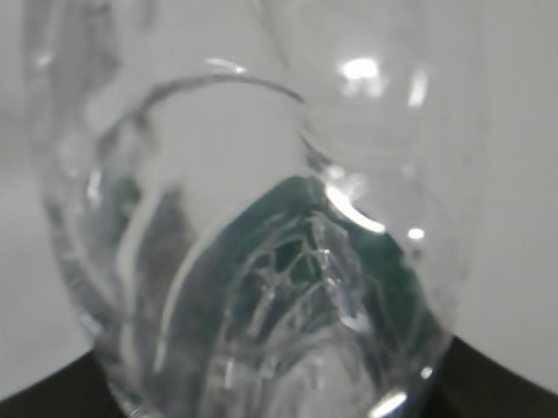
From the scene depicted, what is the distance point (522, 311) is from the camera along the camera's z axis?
1.143ft

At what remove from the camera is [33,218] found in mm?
245

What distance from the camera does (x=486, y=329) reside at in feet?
1.146

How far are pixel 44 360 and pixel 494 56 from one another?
39.2 centimetres

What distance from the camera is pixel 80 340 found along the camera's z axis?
26.0cm

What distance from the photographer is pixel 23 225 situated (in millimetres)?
239

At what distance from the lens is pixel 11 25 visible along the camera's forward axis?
249mm

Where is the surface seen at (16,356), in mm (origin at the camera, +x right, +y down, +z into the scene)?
(-137, 85, 223)

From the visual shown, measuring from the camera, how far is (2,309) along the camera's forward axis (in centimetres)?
22.3

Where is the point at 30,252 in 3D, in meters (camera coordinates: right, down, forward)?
(-0.140, 0.034, 0.242)

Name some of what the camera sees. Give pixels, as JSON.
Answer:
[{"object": "clear ribbed plastic bottle", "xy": [261, 261]}]

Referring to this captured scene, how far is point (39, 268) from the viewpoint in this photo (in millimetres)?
246

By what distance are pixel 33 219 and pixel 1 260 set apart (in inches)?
1.12
